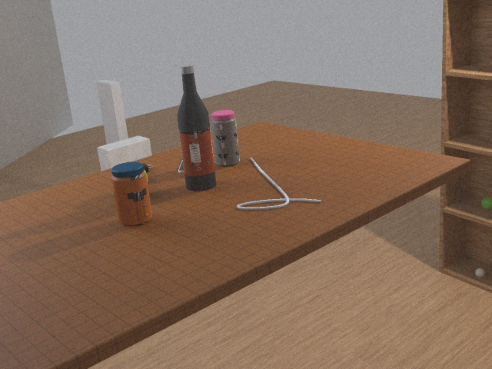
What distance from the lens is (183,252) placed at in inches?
48.16

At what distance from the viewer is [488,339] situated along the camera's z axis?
7.953 feet

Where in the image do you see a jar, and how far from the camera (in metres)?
[225, 137], 1.675 metres

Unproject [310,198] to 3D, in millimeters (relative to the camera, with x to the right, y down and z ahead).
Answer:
(147, 32, 1430)

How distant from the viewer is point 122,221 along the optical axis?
53.85 inches

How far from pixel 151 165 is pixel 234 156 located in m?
0.237

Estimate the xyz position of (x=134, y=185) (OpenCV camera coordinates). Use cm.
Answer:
(-23.7, 0.2, 133.6)

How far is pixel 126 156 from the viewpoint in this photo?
9.766 ft

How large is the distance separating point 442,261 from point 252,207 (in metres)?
1.796

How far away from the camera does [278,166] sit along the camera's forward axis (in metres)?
1.670

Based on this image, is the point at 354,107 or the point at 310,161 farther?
the point at 354,107

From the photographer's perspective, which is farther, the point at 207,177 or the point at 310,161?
the point at 310,161

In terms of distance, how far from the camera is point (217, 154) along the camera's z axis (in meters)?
1.703

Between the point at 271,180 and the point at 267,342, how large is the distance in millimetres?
1177

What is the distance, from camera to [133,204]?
1.348 metres

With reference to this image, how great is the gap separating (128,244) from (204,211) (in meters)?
0.204

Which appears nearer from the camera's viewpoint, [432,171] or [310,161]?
[432,171]

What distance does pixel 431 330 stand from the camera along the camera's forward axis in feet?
8.236
